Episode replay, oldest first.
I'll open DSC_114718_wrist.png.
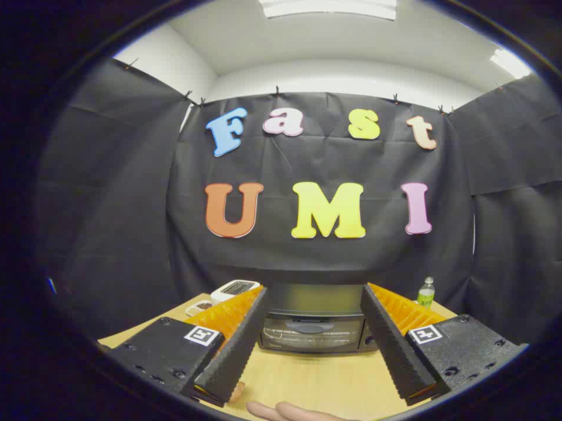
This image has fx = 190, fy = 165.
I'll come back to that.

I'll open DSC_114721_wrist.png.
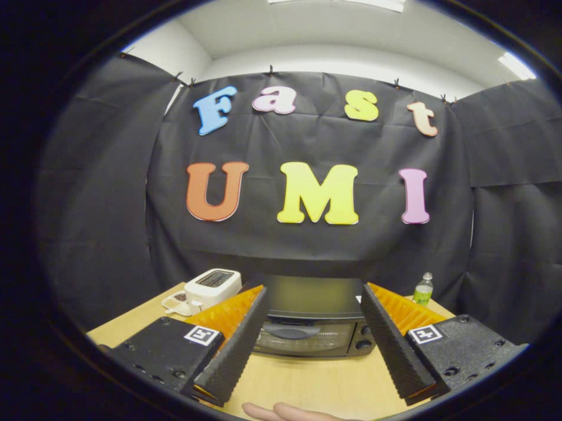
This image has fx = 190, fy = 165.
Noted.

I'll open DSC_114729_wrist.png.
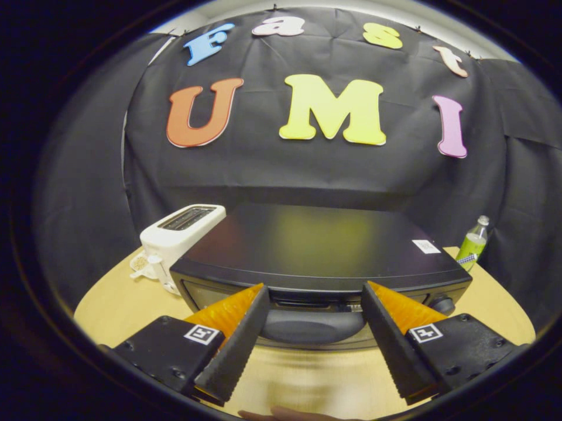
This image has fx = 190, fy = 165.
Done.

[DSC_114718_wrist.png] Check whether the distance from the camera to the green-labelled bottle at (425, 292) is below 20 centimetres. nope
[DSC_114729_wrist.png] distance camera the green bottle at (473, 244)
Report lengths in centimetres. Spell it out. twenty-three centimetres
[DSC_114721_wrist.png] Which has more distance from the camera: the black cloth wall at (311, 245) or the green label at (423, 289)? the black cloth wall
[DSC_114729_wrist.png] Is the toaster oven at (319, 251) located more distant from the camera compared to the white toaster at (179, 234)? nope
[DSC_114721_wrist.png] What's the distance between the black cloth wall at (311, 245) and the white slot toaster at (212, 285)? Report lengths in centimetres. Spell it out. forty-two centimetres
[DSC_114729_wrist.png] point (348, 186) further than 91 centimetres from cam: nope
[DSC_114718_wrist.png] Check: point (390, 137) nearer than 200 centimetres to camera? yep
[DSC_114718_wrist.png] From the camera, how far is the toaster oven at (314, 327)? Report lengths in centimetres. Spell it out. thirty-one centimetres
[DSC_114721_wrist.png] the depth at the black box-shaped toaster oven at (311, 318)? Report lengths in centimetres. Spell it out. twenty-eight centimetres
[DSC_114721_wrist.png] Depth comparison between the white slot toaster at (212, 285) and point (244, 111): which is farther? point (244, 111)
